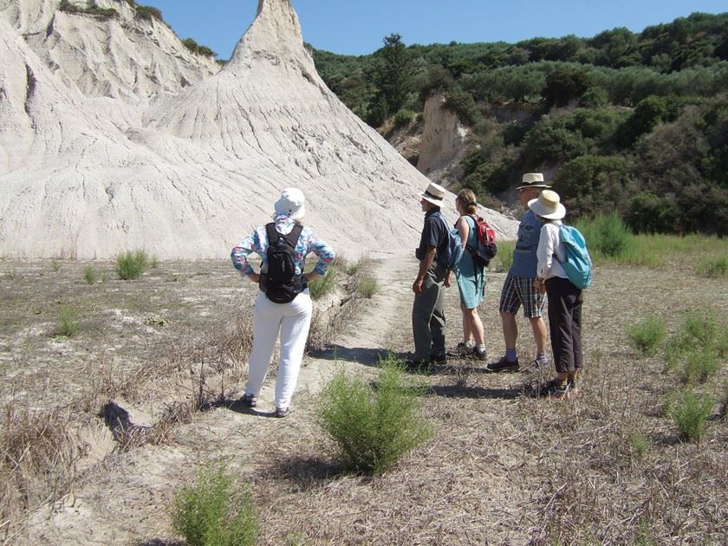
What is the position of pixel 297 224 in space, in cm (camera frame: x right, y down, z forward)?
(-50, -37, 477)

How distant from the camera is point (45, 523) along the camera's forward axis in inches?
128

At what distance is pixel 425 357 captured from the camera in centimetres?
617

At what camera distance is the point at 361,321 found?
28.3 ft

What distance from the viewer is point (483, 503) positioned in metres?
3.46

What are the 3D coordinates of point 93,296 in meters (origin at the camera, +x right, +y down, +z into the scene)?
(-3.88, 0.34, 9.09)

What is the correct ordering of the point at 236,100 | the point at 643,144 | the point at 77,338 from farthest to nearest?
the point at 643,144 → the point at 236,100 → the point at 77,338

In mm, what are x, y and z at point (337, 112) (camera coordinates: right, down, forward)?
(-1120, -6810, 26859)

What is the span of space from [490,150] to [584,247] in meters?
35.6

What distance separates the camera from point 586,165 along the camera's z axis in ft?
103

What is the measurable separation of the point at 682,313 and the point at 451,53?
66.4 meters

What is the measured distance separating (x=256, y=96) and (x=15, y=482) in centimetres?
2307

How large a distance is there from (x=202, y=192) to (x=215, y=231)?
1.77m

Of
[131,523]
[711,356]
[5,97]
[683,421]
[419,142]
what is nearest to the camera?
[131,523]

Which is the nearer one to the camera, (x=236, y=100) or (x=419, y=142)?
(x=236, y=100)

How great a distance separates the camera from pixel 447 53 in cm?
7069

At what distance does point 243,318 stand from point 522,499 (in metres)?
4.45

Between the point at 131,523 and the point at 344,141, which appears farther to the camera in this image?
the point at 344,141

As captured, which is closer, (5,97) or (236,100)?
(5,97)

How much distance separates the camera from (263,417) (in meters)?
4.95

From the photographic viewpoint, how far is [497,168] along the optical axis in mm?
38344

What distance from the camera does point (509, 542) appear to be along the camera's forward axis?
3.12m

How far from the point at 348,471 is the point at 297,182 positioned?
65.3ft
